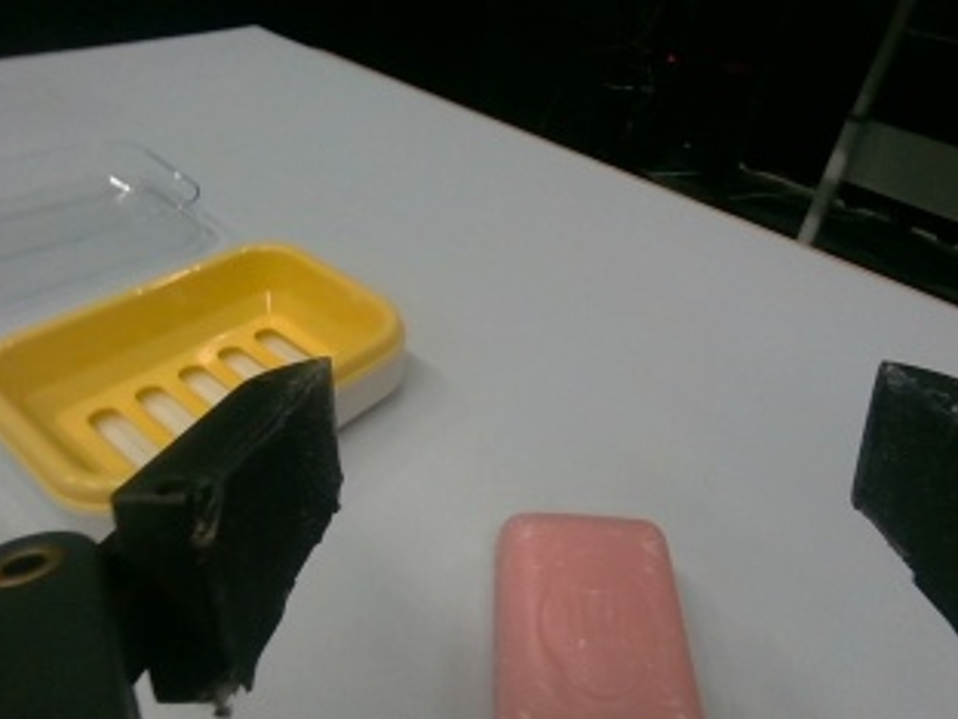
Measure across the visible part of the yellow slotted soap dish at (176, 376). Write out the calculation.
Actual size: about 13.0 cm
Edges: (11, 448), (380, 296)
Apparent size = sqrt((380 - 11)^2 + (448 - 296)^2) = 399 px
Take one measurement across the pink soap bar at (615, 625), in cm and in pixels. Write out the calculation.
Actual size: about 5.2 cm
Edges: (495, 625), (683, 625)
Apparent size = 683 - 495 = 188 px
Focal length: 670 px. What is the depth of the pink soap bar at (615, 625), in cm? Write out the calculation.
Depth = focal length * actual size / apparent size = 670 * 5.2 / 188 = 18.5 cm
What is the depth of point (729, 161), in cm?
193.8
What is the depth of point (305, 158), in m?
0.450
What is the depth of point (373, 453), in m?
0.255
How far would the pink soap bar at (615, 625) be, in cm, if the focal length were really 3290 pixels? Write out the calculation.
Depth = focal length * actual size / apparent size = 3290 * 5.2 / 188 = 91.0 cm
